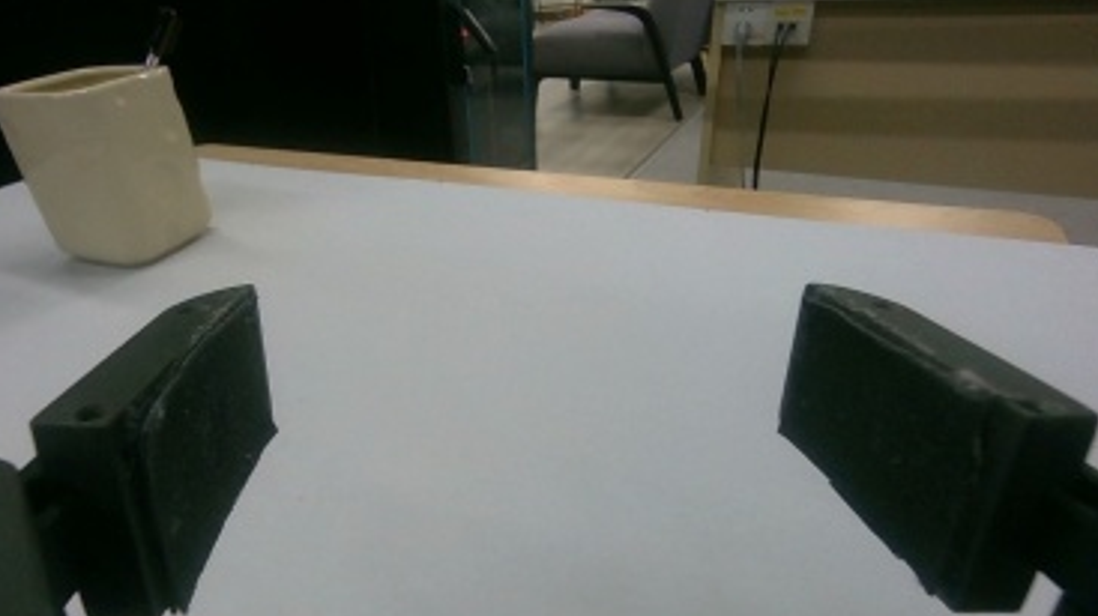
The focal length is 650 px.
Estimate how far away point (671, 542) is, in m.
0.20
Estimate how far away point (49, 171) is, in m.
0.38
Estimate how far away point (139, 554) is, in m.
0.07
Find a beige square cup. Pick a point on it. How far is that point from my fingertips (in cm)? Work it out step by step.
Where the fingertips would meet: pixel (532, 375), depth ≈ 11.2 cm
Beige square cup: pixel (91, 121), depth ≈ 36.2 cm
Ahead = object depth - fingertip depth = 36.2 - 11.2 = 25.0 cm
Right of the fingertips ≈ -22.7 cm
Down from the fingertips ≈ -12.8 cm
Total distance = sqrt(ahead^2 + right^2 + down^2) = sqrt(25.0^2 + (-22.7)^2 + (-12.8)^2) = 36.1 cm
